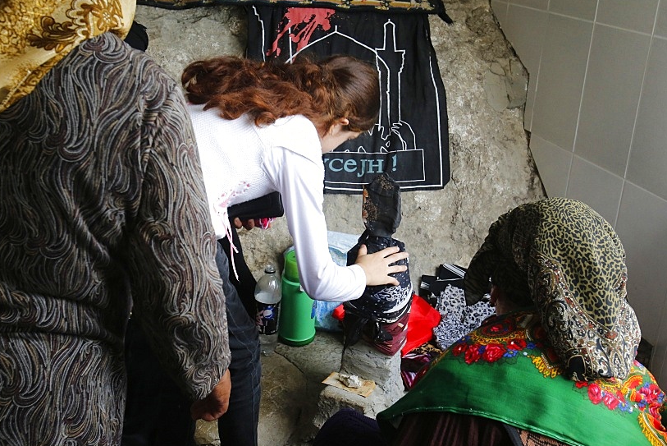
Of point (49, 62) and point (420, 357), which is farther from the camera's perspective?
point (420, 357)

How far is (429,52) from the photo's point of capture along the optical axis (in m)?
3.10

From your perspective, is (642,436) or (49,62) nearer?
(49,62)

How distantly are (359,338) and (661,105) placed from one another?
1.15 metres

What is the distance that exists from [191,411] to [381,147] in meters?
1.96

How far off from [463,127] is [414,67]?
1.12 feet

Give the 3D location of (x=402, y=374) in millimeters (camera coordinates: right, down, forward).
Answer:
(256, 563, 2656)

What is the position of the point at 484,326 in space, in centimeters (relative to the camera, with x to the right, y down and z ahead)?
(29, 20, 135)

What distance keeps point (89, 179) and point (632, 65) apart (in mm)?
1921

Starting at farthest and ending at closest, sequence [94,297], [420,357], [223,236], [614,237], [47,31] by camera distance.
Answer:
[420,357] > [223,236] > [614,237] > [94,297] > [47,31]

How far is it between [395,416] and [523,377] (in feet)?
0.82

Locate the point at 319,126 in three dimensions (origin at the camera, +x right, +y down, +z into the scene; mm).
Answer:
(-33, -226, 1637)

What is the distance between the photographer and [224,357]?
117cm

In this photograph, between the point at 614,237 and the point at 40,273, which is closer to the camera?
the point at 40,273

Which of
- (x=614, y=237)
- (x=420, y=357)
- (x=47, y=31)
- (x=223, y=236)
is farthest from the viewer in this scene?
(x=420, y=357)

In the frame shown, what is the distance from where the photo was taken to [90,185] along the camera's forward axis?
37.3 inches

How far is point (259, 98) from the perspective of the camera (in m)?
1.54

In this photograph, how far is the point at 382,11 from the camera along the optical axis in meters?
3.07

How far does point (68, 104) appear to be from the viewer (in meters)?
0.91

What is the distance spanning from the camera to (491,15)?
312cm

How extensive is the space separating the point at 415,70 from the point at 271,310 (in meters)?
1.22

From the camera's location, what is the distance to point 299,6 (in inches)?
119

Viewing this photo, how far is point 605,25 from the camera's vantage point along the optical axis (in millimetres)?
2414
